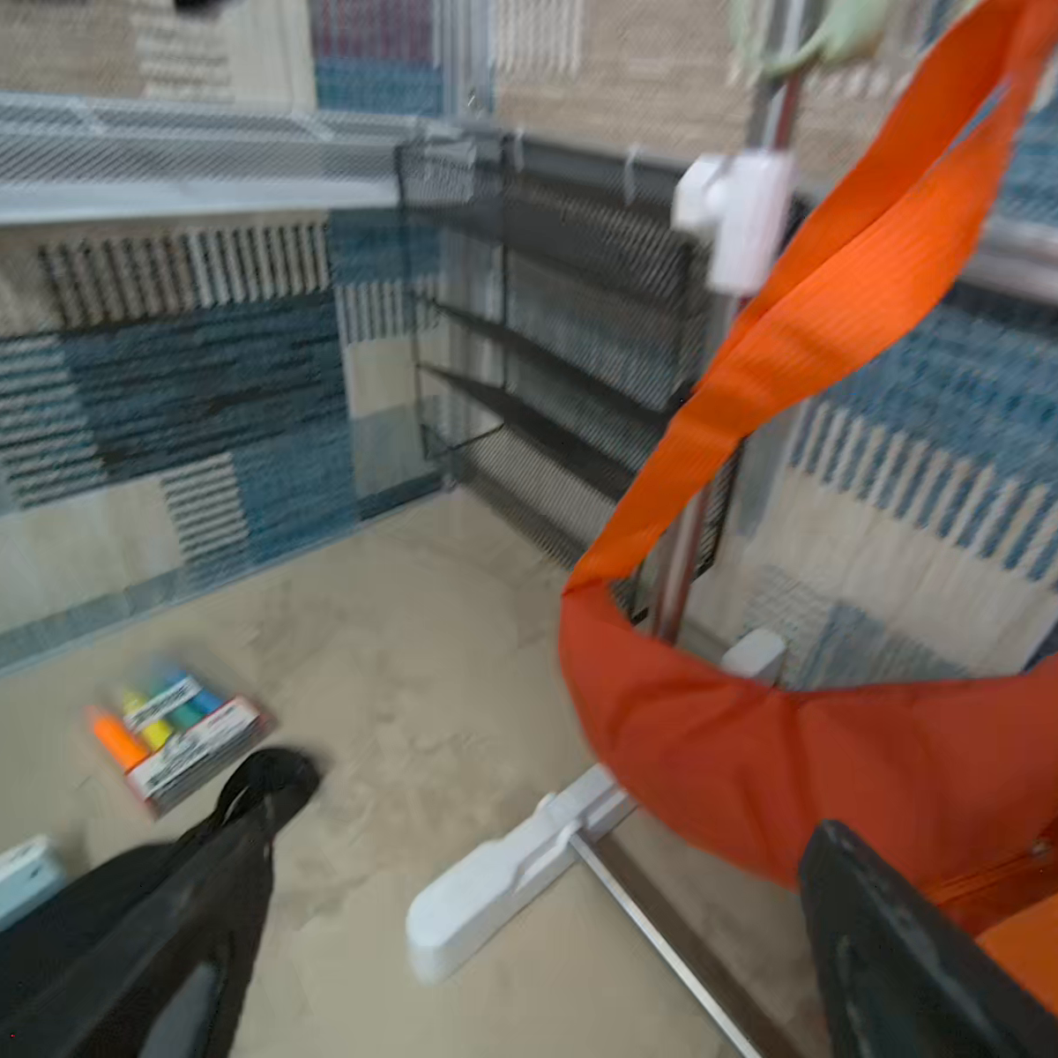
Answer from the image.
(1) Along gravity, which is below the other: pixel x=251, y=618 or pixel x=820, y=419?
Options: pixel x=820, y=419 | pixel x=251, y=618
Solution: pixel x=251, y=618
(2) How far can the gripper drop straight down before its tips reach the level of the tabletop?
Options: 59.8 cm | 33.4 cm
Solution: 33.4 cm
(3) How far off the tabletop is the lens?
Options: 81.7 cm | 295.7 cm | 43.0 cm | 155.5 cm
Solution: 43.0 cm
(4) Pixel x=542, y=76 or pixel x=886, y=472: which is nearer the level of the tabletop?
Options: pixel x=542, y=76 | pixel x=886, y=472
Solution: pixel x=886, y=472
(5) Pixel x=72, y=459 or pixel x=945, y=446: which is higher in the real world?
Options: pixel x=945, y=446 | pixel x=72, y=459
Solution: pixel x=945, y=446
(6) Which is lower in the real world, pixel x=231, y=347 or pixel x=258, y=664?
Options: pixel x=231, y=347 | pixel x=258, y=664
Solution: pixel x=258, y=664
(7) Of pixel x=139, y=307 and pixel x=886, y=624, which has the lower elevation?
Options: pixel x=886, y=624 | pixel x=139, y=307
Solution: pixel x=886, y=624
